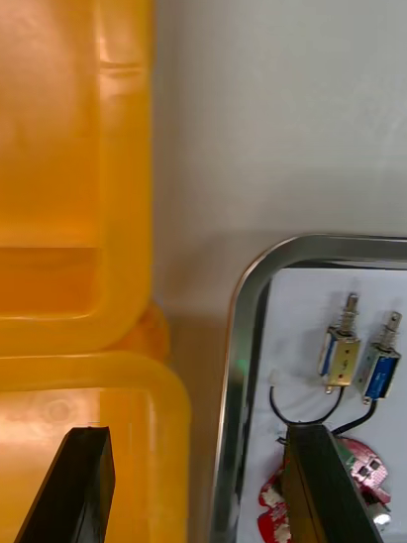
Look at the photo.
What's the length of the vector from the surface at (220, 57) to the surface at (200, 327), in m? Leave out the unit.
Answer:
0.134
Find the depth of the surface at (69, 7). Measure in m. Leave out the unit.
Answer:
0.158
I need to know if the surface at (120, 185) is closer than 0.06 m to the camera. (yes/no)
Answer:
no
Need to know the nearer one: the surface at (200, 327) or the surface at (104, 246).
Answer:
surface at (104, 246)
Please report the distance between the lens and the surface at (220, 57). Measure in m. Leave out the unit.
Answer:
0.172
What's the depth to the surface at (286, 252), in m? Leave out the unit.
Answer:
0.175
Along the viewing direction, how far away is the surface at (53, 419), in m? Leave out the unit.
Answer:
0.220
